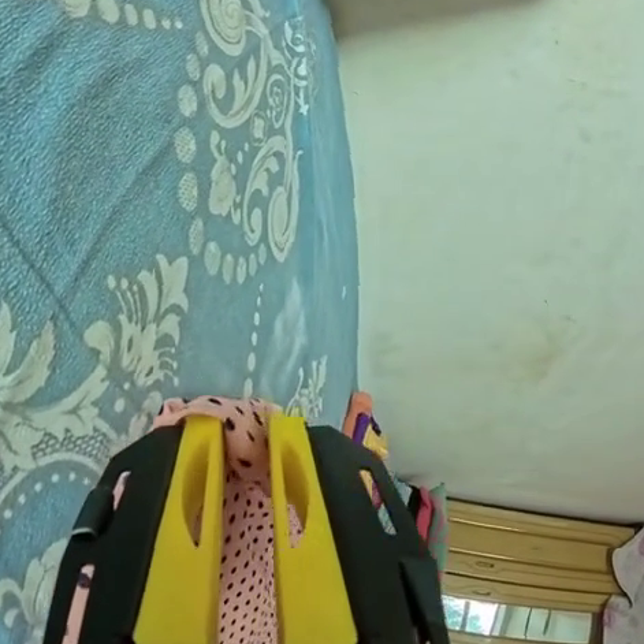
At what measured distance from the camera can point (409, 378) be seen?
117.2 centimetres

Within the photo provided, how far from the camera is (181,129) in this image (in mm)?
188

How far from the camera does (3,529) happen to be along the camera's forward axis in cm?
8.5

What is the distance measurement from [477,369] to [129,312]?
106.4 centimetres

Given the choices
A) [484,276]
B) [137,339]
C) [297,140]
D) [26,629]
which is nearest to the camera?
[26,629]

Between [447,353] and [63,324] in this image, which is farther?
[447,353]

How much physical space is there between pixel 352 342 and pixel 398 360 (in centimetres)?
26.6

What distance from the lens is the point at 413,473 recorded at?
1691 millimetres

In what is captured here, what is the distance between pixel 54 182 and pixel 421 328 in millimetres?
956

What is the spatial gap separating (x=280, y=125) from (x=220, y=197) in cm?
13.8

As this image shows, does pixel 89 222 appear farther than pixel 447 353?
No

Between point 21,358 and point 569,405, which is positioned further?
point 569,405

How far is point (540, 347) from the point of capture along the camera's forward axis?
0.946m

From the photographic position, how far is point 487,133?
597mm

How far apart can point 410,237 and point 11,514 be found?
31.42 inches

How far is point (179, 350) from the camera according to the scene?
20.5 centimetres

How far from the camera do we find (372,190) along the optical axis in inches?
28.78

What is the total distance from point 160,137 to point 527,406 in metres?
1.266

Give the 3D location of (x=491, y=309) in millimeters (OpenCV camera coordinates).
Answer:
(404, -45, 898)

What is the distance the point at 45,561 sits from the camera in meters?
0.102

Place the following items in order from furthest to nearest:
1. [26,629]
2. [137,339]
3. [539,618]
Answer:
[539,618] → [137,339] → [26,629]

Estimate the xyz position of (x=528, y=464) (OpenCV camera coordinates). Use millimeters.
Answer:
(887, 527, 1432)

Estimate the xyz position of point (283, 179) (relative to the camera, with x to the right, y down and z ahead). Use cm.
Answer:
(-3.1, -13.3, 35.3)
